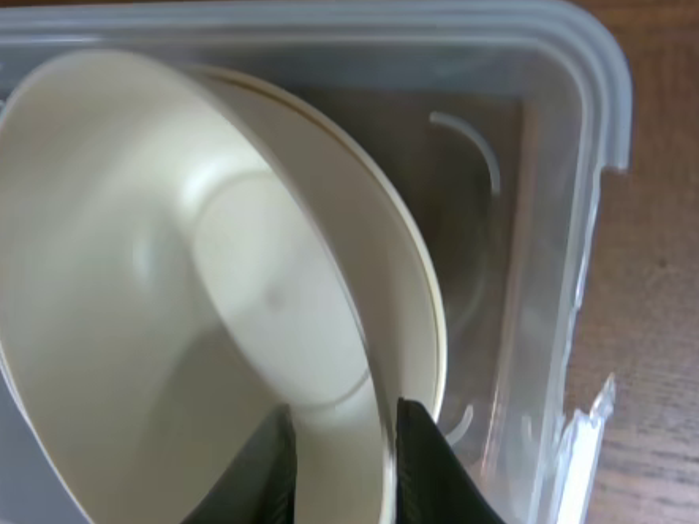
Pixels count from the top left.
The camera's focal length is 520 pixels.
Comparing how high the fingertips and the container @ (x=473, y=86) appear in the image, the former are lower.
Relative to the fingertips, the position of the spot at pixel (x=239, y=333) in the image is higher.
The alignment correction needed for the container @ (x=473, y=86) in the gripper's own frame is 5.2 cm to the right and 4.5 cm up.
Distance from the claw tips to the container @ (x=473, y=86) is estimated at 14.3 cm.
